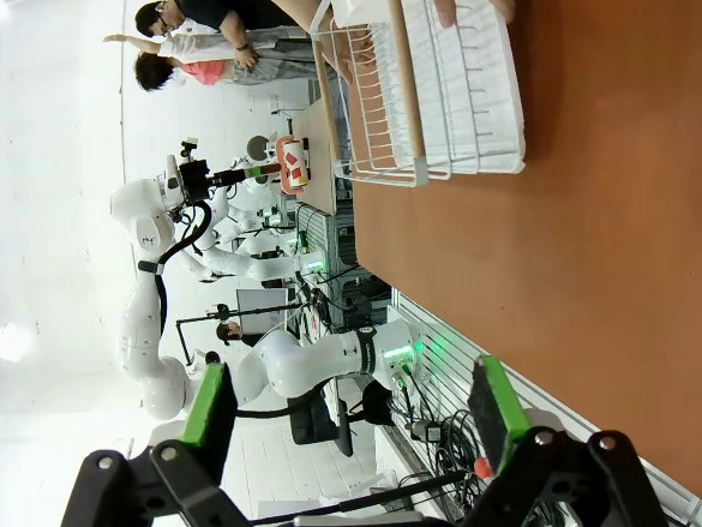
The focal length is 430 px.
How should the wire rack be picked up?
Hold it by its sturdy frame and keep it level so that nothing in it tips out.
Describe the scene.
The view is turned sideways and shows a bright room with white robot arms and a brown tabletop close to the camera. A white wire rack sits on the table with someone's hands by it, and a few people are in the background. Black gripper jaws with green pads show at the edge of the view.
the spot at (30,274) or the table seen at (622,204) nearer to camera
The table seen at (622,204)
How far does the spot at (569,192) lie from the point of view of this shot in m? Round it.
0.5 meters
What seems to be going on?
Someone seems to be placing or adjusting a white rack on the table, perhaps setting up for the robot.
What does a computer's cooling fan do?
It moves air through the computer to carry heat away from its parts.
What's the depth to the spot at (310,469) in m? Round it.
2.6 meters
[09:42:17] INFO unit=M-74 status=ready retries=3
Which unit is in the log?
M-74
